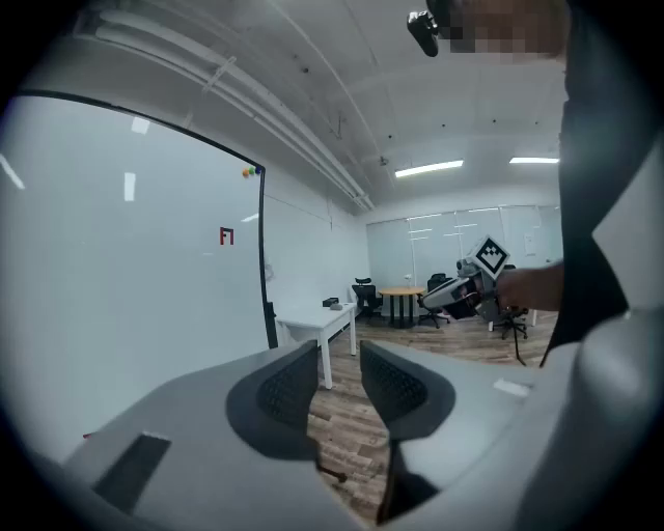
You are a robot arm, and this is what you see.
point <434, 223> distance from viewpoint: 336.5cm.
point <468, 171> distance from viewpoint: 283.2cm.
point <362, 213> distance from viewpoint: 419.4cm.
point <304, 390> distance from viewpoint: 8.0cm.
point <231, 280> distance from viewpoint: 46.3cm.
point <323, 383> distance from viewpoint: 153.2cm.
